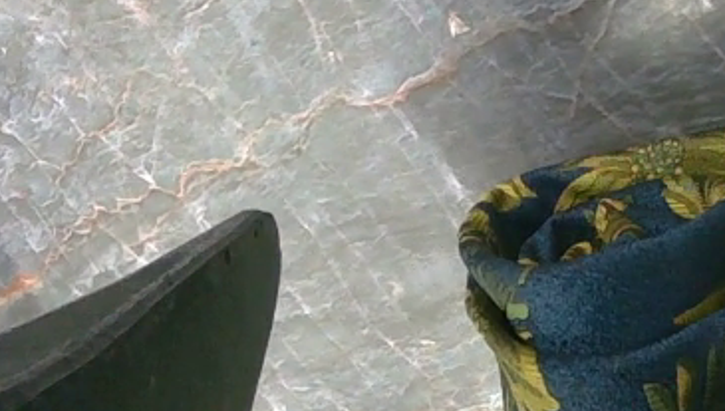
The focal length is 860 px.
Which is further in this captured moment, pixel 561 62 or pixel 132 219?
pixel 132 219

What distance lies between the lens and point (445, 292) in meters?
0.20

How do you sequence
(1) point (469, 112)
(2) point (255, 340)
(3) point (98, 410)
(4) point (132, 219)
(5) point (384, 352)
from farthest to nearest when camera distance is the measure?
(4) point (132, 219) → (5) point (384, 352) → (1) point (469, 112) → (2) point (255, 340) → (3) point (98, 410)

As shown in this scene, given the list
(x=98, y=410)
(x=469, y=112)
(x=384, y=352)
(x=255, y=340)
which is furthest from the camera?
(x=384, y=352)

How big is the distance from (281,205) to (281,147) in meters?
0.02

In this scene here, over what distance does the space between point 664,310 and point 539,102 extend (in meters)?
0.07

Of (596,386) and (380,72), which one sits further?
(380,72)

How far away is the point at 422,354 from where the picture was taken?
212mm

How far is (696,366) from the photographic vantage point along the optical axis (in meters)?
0.10

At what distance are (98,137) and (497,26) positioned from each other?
122 mm

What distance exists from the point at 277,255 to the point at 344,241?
5.2 centimetres

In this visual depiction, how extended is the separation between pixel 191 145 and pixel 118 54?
0.03 metres

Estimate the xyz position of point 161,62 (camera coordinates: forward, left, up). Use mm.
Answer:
(209, 45, 34)

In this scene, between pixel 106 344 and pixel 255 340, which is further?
pixel 255 340

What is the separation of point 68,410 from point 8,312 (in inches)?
9.02

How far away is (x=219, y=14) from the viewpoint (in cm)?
19.2

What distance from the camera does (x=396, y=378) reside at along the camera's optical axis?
221 mm

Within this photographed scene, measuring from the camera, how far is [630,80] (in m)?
0.15

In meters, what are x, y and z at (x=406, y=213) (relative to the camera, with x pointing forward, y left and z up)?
(0.192, -0.010, -0.002)

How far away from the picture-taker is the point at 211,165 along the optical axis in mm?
218

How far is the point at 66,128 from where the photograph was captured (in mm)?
240

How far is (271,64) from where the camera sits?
191 millimetres

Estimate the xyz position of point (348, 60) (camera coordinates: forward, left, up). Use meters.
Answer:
(0.179, 0.002, 0.030)
